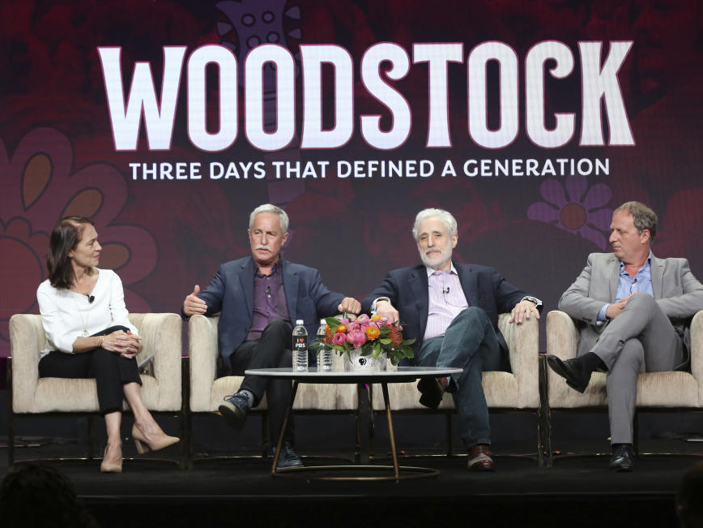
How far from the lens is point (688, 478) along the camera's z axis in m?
2.98

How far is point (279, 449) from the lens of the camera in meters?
7.71

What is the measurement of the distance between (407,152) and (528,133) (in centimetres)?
68

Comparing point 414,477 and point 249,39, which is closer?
point 414,477

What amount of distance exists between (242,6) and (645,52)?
2.25 meters

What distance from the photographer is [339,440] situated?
36.7 ft

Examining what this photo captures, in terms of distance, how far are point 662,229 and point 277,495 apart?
17.1ft

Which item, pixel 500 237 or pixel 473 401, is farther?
pixel 500 237

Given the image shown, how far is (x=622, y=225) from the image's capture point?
9302 mm

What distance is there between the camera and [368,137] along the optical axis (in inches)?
445

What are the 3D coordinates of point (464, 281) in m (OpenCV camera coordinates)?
(0.52, 0.08, 9.36)

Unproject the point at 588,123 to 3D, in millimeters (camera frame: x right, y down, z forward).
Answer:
(1307, -773, 11232)

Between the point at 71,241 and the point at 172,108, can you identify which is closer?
the point at 71,241

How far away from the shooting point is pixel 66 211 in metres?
11.3

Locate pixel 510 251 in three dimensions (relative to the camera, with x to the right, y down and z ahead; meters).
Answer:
(0.88, -0.07, 11.22)

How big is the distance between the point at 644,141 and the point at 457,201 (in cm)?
108

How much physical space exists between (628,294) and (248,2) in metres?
3.20

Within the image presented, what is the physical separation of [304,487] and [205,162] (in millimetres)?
4561

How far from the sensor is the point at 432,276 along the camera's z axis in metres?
9.48

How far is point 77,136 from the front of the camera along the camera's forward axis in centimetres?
1138

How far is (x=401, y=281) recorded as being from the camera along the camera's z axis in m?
9.33
